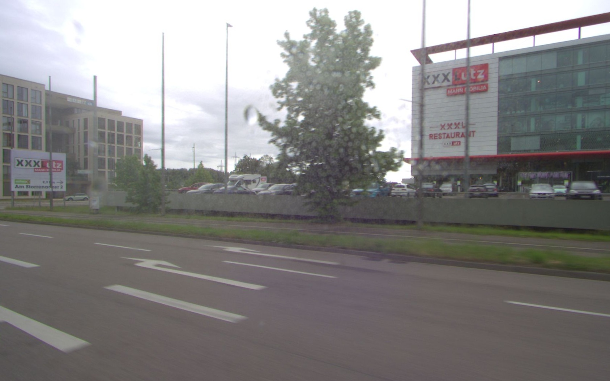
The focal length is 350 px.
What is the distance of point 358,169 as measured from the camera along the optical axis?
1649cm

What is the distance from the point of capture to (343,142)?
1593cm

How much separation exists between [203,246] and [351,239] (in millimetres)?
4543

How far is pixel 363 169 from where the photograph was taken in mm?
16347

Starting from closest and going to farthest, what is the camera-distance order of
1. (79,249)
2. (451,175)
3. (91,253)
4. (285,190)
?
(91,253)
(79,249)
(285,190)
(451,175)

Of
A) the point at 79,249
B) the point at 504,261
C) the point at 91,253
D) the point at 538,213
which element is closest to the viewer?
the point at 504,261

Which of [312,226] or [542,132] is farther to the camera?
[542,132]

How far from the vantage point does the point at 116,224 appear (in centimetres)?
1686

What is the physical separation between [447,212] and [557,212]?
4865 mm

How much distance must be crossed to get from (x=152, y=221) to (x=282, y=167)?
7.56 meters

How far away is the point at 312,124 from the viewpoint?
17373 millimetres

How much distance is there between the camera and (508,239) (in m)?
11.4

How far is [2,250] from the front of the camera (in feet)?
32.3

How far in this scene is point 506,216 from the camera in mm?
17461

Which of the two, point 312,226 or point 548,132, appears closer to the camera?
point 312,226

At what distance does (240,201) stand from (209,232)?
45.0 ft

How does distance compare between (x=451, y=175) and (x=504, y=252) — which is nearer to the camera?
(x=504, y=252)

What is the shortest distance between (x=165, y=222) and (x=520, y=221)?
58.1 ft

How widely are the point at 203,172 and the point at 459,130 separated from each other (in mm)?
48566

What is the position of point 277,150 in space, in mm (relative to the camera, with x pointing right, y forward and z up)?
(-1193, 15443, 1694)

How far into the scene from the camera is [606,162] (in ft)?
183

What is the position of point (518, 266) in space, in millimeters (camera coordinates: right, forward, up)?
(4642, 7590, -1587)

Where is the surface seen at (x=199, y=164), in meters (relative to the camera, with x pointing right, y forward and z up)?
(-19.92, 67.43, 4.63)
